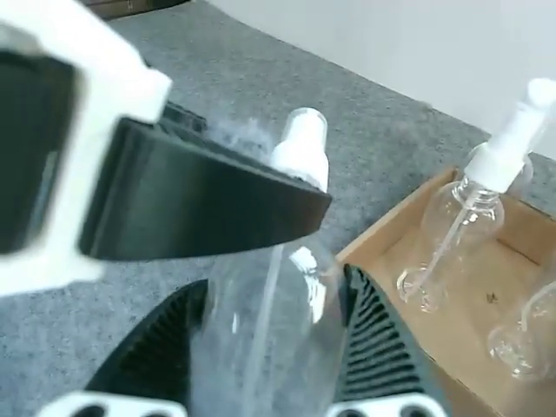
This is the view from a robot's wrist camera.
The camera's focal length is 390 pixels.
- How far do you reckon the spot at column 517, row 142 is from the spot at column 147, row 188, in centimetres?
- 18.4 centimetres
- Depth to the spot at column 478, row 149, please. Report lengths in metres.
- 0.203 metres
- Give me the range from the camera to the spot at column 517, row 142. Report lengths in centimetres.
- 18.8 centimetres
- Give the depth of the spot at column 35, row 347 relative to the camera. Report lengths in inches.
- 9.5 inches
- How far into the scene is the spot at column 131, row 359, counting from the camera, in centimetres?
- 8.5 centimetres
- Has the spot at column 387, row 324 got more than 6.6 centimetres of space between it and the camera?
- yes
